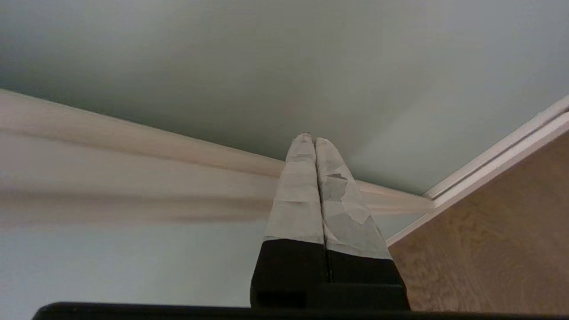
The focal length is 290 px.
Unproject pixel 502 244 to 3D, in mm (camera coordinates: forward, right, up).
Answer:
(694, 534, -209)

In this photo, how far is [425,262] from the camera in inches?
30.36

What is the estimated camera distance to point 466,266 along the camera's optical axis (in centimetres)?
72.2

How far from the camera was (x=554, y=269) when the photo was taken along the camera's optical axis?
642 millimetres

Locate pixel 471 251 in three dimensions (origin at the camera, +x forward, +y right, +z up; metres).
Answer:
(0.723, 0.475, -0.235)

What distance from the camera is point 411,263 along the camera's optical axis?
2.581 ft

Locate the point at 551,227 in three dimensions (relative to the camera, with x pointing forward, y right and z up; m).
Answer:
(0.656, 0.618, -0.158)

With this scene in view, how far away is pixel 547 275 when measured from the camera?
645 millimetres

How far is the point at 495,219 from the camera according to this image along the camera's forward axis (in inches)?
28.00

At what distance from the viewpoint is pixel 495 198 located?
71.7 cm

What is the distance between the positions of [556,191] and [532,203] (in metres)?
0.06

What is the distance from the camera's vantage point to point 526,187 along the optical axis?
692 millimetres

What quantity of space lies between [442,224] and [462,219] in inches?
1.92

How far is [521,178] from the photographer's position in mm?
699
